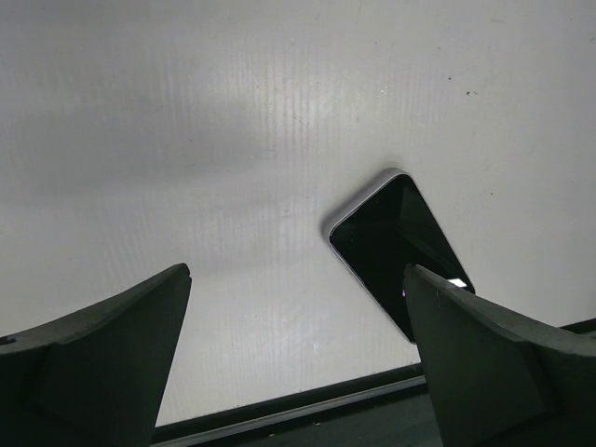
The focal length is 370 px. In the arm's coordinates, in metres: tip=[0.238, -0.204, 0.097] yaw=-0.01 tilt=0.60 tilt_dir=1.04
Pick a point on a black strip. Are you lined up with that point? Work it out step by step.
Black strip: at (307, 410)
Going straight down, the gripper lands at: (254, 211)
Gap right in the image ≈ 0.035 m
Gap up in the image ≈ -0.175 m
Image right, in the arm's axes = (cos(yaw), sin(yaw)) = (cos(-0.01), sin(-0.01)) = (1.000, -0.010)
Image up, in the arm's axes = (-sin(yaw), cos(yaw)) = (0.010, 1.000)
Move = gap right × image right + gap up × image up = 0.035 × (1.000, -0.010) + (-0.175) × (0.010, 1.000) = (0.033, -0.175) m
Target = tip + move = (0.238, -0.204) + (0.033, -0.175) = (0.271, -0.379) m
Length of the move = √(0.033² + (-0.175)²) = 0.178 m
Lined up (within 0.02 m)? 0.178 ≥ 0.02, so no
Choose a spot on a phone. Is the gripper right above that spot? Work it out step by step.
Phone: at (396, 246)
Going straight down, the gripper lands at: (254, 211)
Gap right in the image ≈ 0.098 m
Gap up in the image ≈ -0.035 m
Image right, in the arm's axes = (cos(yaw), sin(yaw)) = (cos(-0.01), sin(-0.01)) = (1.000, -0.010)
Image up, in the arm's axes = (-sin(yaw), cos(yaw)) = (0.010, 1.000)
Move = gap right × image right + gap up × image up = 0.098 × (1.000, -0.010) + (-0.035) × (0.010, 1.000) = (0.098, -0.036) m
Target = tip + move = (0.238, -0.204) + (0.098, -0.036) = (0.336, -0.240) m
Length of the move = √(0.098² + (-0.036)²) = 0.104 m
Lined up (within 0.02 m)? 0.104 ≥ 0.02, so no
